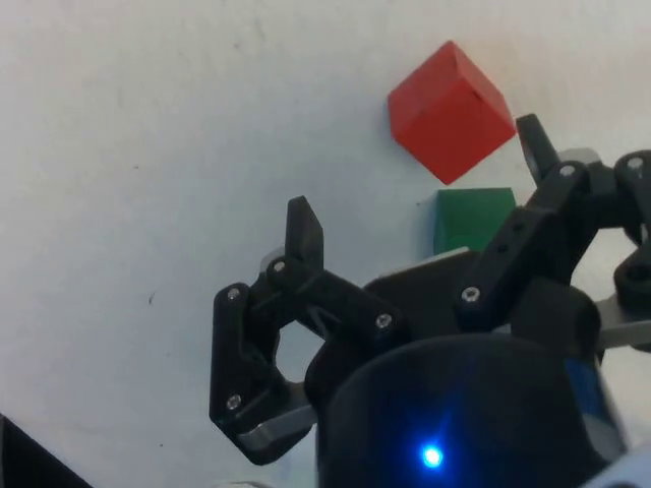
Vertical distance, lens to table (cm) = 34.8
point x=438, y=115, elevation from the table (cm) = 5.0
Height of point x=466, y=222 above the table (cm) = 3.2
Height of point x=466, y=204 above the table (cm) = 1.6
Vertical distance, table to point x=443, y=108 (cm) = 5.0
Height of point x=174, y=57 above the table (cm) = 0.0
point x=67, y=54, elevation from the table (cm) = 0.0
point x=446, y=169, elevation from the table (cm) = 4.9
